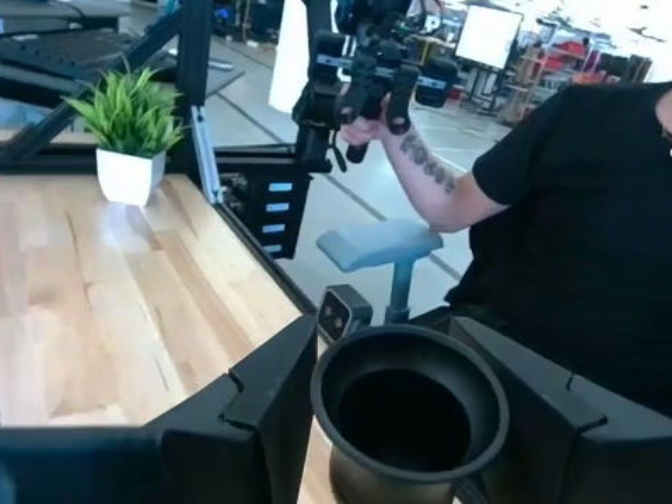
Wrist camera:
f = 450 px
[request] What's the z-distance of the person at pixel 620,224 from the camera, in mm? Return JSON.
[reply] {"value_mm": 590}
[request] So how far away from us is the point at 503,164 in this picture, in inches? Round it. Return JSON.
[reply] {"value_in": 28}
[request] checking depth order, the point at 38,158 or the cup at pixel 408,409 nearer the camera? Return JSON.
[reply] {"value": "cup at pixel 408,409"}
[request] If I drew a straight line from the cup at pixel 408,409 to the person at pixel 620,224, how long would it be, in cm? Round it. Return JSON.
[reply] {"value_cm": 62}
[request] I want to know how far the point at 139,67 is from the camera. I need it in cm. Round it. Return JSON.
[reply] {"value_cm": 62}
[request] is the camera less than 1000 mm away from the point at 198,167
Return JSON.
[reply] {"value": true}
